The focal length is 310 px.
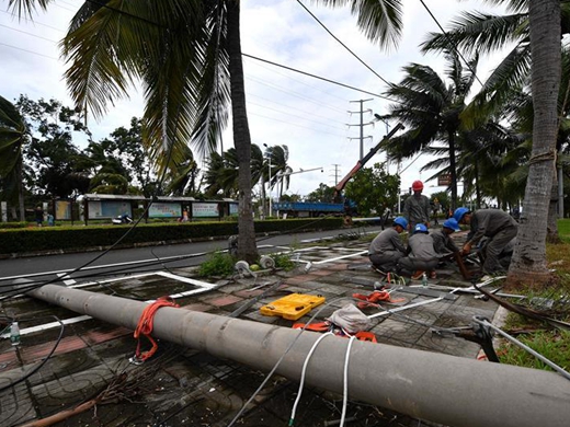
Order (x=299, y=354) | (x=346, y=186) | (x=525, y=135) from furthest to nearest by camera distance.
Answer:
(x=346, y=186), (x=525, y=135), (x=299, y=354)

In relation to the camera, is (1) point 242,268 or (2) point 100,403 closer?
(2) point 100,403

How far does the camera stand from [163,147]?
21.4 feet

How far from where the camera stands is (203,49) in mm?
6575

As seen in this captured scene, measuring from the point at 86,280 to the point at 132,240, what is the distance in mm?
7110

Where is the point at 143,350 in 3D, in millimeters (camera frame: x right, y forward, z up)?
(-1313, 2962, -1285)

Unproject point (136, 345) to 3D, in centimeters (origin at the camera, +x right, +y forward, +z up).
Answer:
(-144, 311, -129)

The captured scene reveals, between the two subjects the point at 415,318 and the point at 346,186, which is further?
the point at 346,186

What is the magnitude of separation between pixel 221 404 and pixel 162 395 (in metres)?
0.46

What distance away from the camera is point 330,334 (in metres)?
2.06

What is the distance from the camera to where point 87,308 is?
12.0ft

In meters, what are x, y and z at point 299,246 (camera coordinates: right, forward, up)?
(0.58, 11.38, -1.24)

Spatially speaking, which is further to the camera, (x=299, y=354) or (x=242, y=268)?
(x=242, y=268)

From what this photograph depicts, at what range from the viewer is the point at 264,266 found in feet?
22.0

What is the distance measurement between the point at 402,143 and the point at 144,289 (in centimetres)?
1330

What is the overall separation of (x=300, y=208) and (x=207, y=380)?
1269 inches

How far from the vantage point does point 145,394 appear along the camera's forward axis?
225 centimetres

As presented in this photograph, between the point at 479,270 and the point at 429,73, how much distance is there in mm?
10528

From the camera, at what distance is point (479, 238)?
5797mm

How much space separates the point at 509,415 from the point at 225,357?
5.83 feet

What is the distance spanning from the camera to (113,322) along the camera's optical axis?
3275 mm

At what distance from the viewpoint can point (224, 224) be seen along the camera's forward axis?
55.3 ft

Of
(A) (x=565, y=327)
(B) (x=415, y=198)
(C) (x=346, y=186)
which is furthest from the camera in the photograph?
(C) (x=346, y=186)
